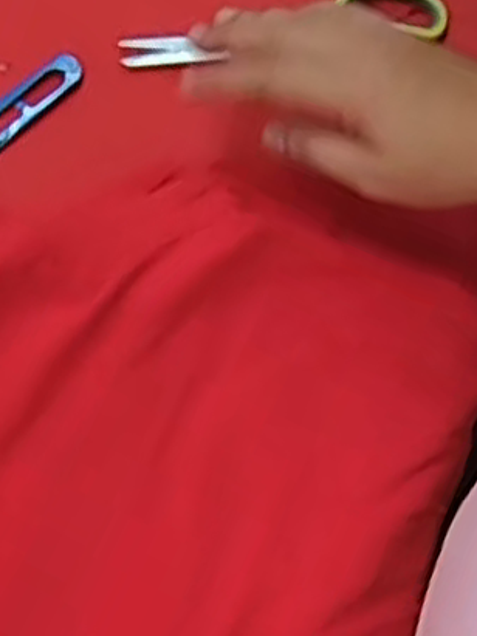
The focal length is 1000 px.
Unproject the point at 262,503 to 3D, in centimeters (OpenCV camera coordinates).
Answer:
(1.2, 9.6, 51.4)

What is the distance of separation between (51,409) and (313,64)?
212mm

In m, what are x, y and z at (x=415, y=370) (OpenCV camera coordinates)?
(0.095, 0.029, 0.541)

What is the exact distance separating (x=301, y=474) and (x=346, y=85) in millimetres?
194

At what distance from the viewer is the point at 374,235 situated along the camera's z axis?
54.9 cm

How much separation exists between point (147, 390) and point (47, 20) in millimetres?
242

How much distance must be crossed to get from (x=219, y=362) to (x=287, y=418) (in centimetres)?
4.6

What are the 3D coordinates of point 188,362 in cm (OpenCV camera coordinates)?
(-2.6, 2.4, 51.9)

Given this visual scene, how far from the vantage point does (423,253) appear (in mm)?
554

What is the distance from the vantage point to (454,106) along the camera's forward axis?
474mm

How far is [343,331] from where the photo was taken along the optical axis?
1.758 feet

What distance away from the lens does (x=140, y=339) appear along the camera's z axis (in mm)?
516

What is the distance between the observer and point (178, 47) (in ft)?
1.956

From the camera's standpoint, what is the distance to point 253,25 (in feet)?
1.713

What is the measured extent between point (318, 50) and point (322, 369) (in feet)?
0.524

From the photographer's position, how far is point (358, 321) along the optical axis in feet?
1.765

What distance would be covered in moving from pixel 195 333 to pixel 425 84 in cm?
16.4

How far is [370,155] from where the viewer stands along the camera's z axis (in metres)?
0.485
